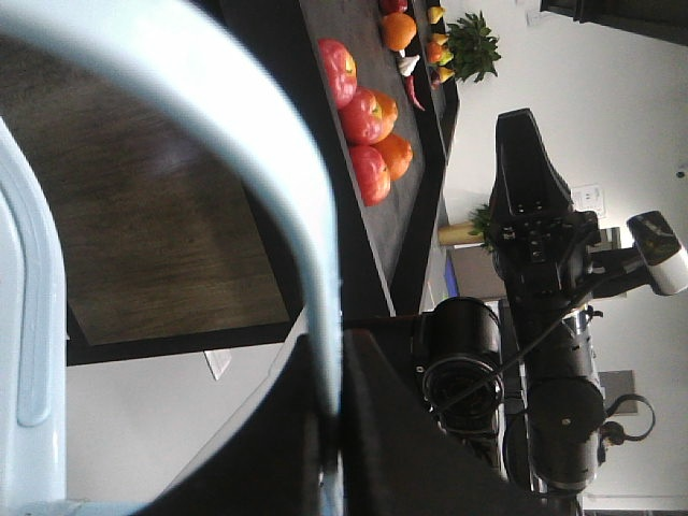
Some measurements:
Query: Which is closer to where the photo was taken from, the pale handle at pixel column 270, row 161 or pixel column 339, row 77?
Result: the pale handle at pixel column 270, row 161
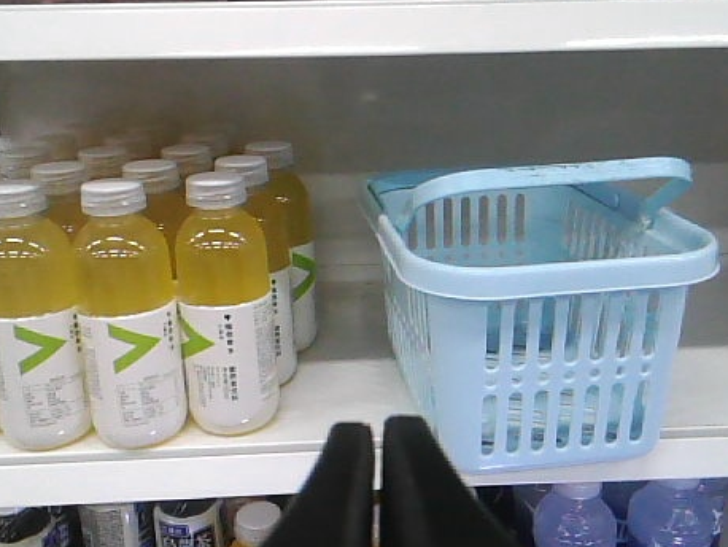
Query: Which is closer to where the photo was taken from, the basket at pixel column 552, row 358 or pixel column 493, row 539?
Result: pixel column 493, row 539
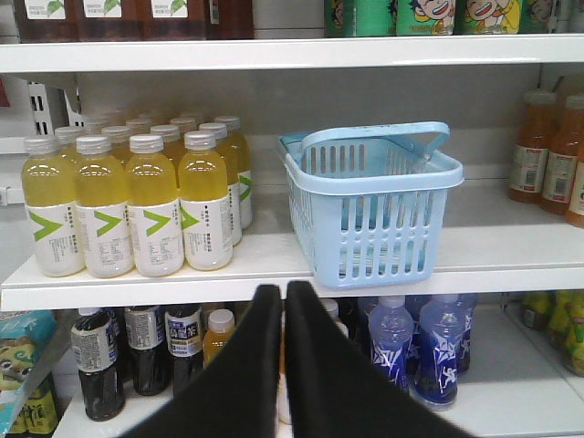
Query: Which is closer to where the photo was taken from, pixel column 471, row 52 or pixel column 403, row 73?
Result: pixel column 471, row 52
